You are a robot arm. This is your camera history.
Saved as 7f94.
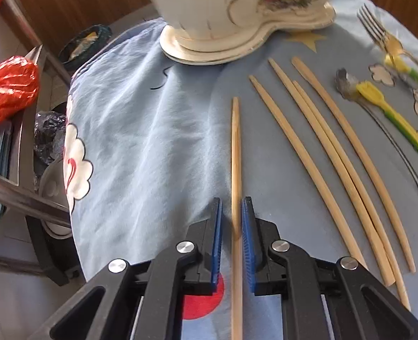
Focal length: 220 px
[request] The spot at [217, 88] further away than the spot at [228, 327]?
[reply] yes
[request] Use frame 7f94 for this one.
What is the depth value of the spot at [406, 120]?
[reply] approximately 12.3 cm
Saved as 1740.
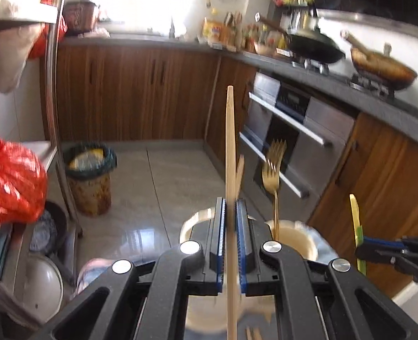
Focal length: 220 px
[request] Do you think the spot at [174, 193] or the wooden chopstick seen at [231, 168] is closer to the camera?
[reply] the wooden chopstick seen at [231, 168]
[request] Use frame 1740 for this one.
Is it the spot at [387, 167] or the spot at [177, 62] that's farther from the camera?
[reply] the spot at [177, 62]
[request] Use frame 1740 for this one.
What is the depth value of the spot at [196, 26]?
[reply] approximately 157.1 cm
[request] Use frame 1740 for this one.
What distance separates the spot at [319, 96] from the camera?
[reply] approximately 64.6 cm
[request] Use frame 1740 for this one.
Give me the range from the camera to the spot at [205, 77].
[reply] approximately 137.9 cm
